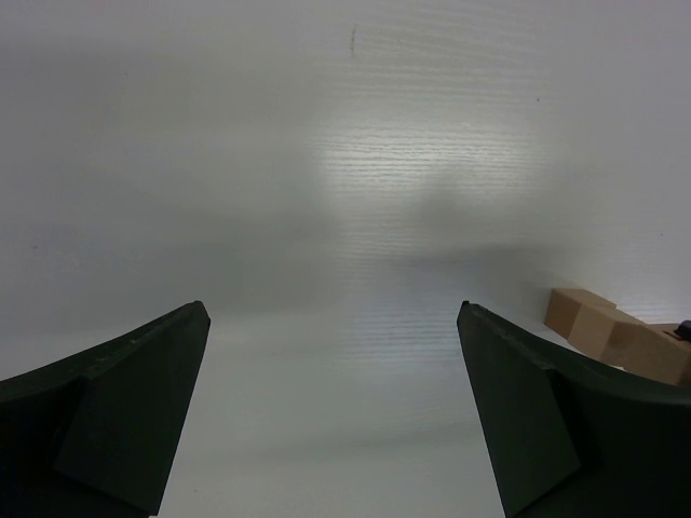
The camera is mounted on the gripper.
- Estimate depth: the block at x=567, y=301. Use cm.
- The depth is 29.3 cm.
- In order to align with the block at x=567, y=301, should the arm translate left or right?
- From what I can see, right.
